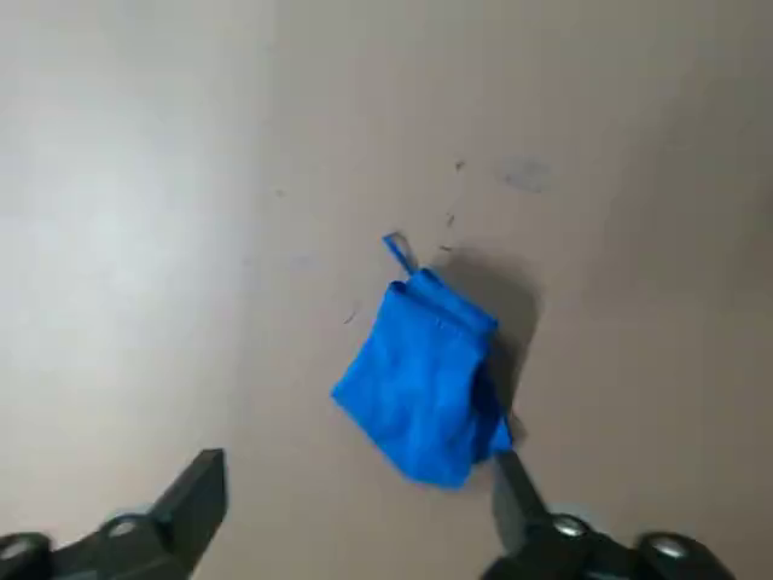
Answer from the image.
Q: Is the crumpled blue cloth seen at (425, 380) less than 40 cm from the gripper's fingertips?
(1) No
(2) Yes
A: (2)
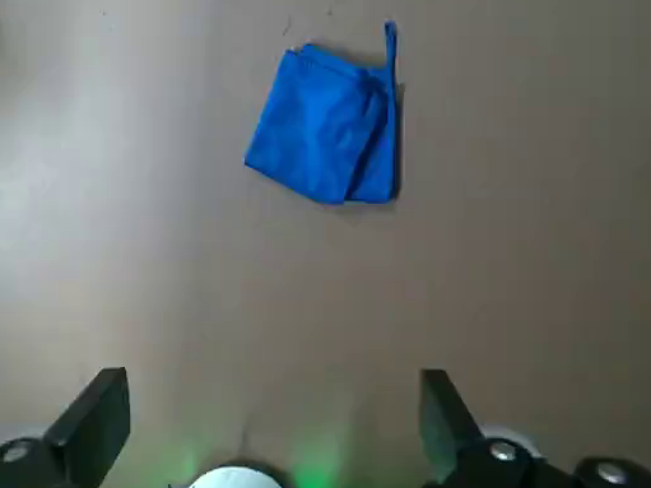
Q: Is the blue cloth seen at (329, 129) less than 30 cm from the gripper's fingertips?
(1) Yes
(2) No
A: (2)
